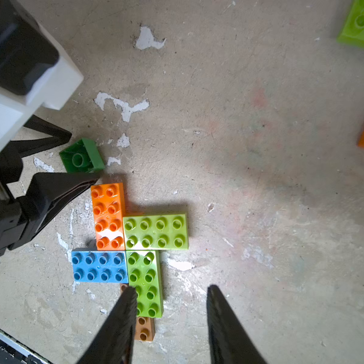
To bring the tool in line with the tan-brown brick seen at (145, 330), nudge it left.
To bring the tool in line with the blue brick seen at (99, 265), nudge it left.
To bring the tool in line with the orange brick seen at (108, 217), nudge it left.
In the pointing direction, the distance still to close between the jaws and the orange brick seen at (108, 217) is 108 millimeters.
